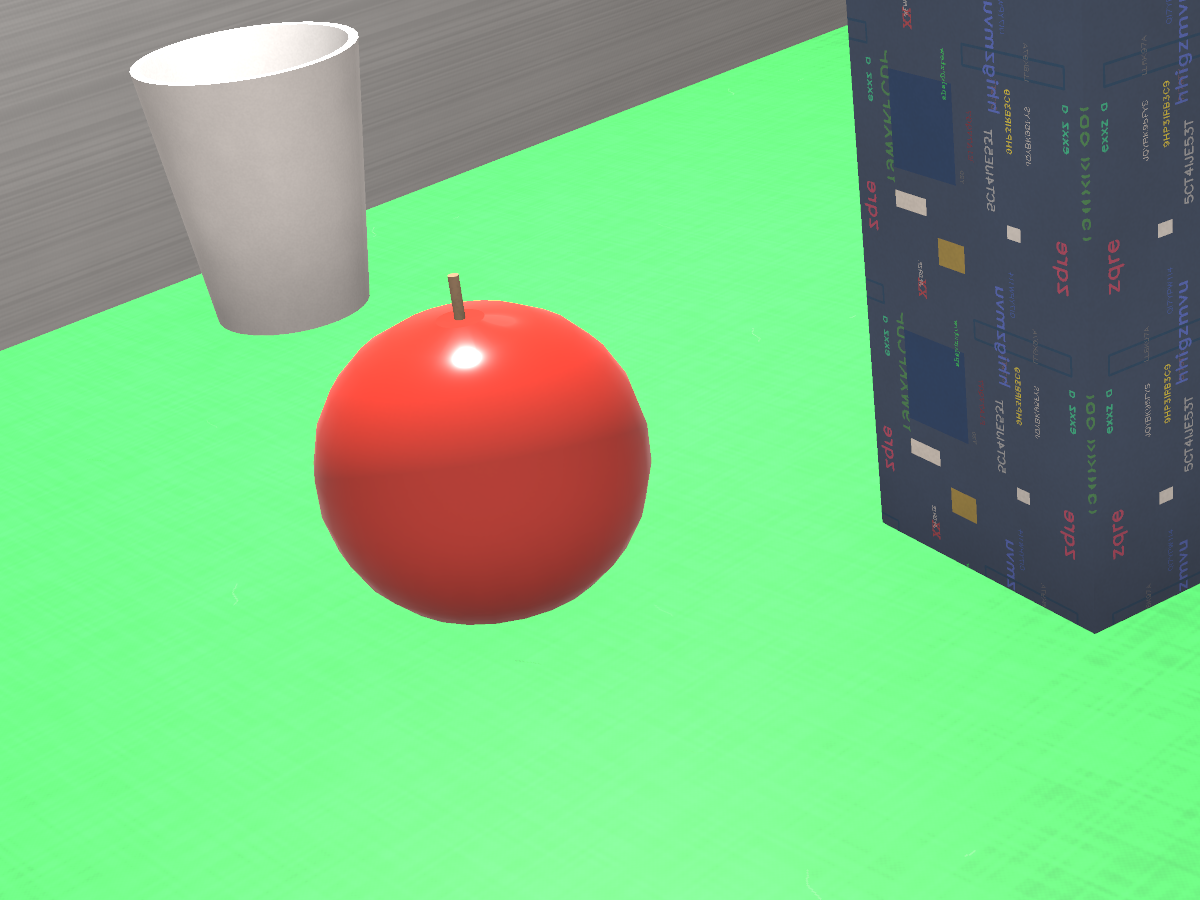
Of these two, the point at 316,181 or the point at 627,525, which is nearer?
the point at 627,525

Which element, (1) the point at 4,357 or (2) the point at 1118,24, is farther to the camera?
(1) the point at 4,357

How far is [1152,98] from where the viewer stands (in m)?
0.396

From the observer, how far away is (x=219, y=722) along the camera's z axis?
1.467ft

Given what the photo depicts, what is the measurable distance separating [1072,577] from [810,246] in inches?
9.98

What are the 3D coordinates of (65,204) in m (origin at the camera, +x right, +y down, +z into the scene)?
(-0.224, -0.103, 0.868)

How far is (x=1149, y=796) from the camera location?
1.259ft

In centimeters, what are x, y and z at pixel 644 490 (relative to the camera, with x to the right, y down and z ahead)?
(1.0, 0.9, 46.0)

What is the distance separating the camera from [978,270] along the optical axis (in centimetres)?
43.0

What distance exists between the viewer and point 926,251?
443mm

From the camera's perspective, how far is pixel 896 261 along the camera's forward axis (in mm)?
453

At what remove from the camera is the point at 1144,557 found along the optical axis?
43.7 centimetres

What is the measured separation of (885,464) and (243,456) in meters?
0.189

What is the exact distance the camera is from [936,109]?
0.425 metres

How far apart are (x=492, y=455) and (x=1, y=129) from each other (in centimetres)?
48.4

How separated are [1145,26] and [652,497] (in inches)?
7.21

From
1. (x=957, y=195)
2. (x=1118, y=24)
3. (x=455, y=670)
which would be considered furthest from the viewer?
(x=455, y=670)
